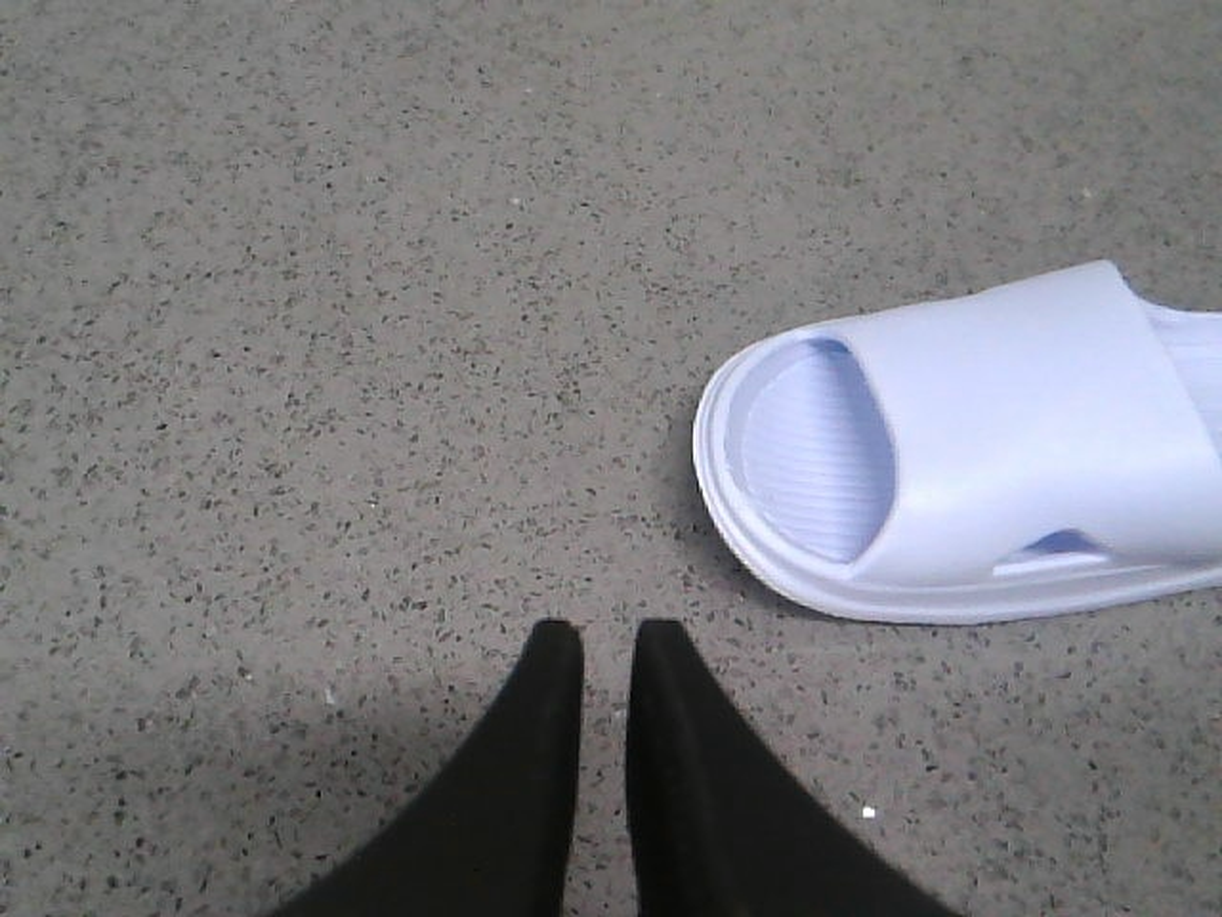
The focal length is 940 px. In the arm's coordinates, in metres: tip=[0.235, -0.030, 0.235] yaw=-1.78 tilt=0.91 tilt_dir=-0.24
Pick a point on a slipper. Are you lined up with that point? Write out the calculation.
Slipper: at (999, 453)
Where the gripper would land if lowered straight down: (569, 839)
Error right in the image ~ 0.105 m
Error up in the image ~ 0.088 m
Image right, in the arm's axes = (cos(yaw), sin(yaw)) = (cos(-1.78), sin(-1.78)) = (-0.208, -0.978)
Image up, in the arm's axes = (-sin(yaw), cos(yaw)) = (0.978, -0.208)
Move = error right * image right + error up * image up = 0.105 * (-0.208, -0.978) + 0.088 * (0.978, -0.208) = (0.064, -0.121) m
New position = tip + move = (0.235, -0.030) + (0.064, -0.121) = (0.299, -0.151) m
Distance to move = sqrt(0.064**2 + (-0.121)**2) = 0.137 m
Lined up (within 0.02 m)? 0.137 >= 0.02, so no
